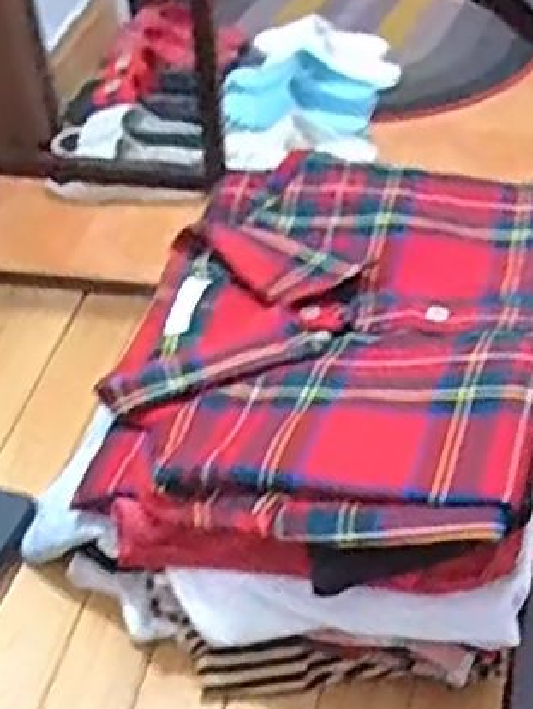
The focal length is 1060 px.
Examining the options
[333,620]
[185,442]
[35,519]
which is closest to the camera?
[333,620]

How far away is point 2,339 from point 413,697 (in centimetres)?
42.7

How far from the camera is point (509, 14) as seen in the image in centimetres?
67.9

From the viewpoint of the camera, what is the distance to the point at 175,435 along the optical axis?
566 millimetres

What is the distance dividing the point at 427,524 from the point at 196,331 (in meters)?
0.22

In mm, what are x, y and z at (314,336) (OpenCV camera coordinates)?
(27, -9, 593)

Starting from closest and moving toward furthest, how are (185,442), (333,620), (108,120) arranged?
(333,620) < (185,442) < (108,120)

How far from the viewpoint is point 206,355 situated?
0.61 metres

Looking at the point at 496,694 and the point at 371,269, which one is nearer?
the point at 496,694

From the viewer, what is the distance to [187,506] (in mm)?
522

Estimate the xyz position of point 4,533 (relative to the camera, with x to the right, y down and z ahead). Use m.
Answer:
(-0.153, 0.105, 0.621)

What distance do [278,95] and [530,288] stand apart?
1.25 meters

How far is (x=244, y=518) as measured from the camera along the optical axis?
507 mm

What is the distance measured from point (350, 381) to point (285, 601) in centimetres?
12.2

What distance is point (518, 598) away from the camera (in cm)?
49.5

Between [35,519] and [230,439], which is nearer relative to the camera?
[230,439]

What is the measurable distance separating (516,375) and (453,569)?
104 mm

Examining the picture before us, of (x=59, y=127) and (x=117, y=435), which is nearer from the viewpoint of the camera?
(x=117, y=435)

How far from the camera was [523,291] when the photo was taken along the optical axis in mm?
592

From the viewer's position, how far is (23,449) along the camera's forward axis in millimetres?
728

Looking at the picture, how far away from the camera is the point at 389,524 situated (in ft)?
1.58

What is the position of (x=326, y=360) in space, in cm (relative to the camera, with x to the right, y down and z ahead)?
(3.3, 0.4, 57.8)

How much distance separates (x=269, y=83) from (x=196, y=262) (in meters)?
1.19
